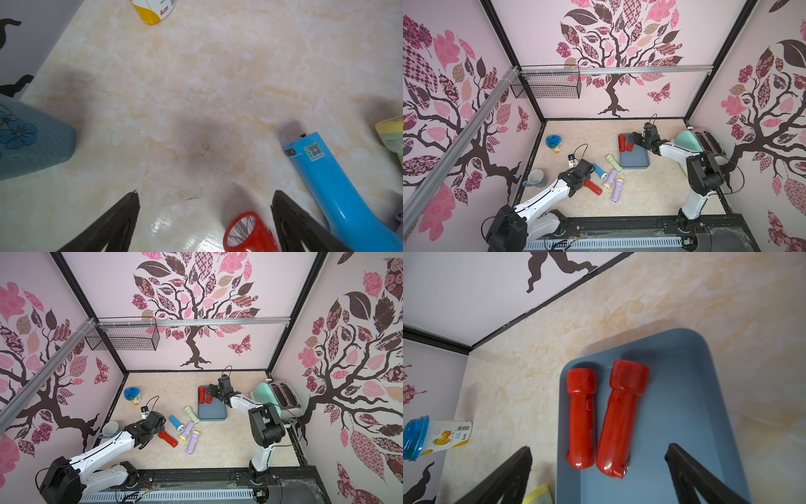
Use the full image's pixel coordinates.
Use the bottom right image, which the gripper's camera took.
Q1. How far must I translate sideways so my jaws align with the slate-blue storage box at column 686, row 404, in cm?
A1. right by 9.7

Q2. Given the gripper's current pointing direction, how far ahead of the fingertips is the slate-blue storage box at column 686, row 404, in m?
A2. 0.066

